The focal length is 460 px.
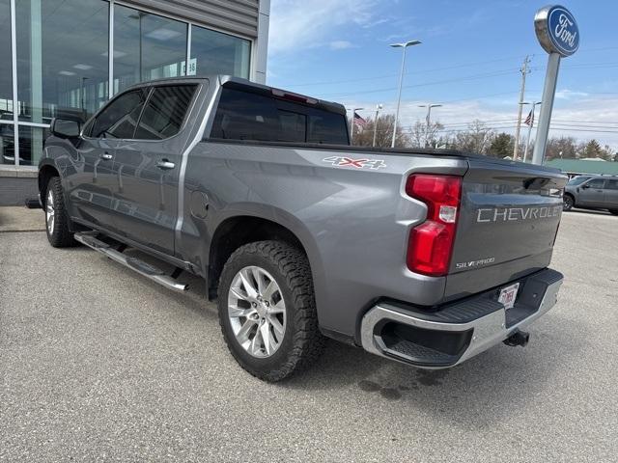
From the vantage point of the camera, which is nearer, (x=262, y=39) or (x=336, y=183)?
(x=336, y=183)

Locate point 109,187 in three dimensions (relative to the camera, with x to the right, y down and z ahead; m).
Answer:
(-1.81, -0.40, 4.15)

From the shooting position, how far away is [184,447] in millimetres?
2195

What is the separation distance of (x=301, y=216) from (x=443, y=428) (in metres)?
1.41

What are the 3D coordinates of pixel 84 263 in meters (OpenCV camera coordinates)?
(-2.48, 0.36, 5.04)

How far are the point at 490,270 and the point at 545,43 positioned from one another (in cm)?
755

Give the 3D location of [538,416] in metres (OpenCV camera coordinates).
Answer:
(1.37, 1.10, 2.73)

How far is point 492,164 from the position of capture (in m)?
2.31

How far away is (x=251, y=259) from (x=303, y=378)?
32.8 inches

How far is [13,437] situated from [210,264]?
144 centimetres

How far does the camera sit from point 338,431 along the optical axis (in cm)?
241

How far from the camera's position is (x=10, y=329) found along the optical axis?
329 centimetres

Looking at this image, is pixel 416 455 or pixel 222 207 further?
pixel 222 207

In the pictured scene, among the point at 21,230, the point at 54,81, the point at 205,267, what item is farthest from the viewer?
the point at 54,81

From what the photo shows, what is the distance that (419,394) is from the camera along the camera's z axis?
2.87 meters

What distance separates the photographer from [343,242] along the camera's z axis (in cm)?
231

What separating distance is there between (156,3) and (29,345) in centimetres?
821

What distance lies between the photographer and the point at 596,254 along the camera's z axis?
8719mm

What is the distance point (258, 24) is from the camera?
10633 mm

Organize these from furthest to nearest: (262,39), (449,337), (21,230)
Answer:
(262,39), (21,230), (449,337)

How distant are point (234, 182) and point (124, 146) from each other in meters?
1.62

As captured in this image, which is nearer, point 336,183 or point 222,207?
point 336,183

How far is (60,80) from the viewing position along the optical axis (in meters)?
9.05
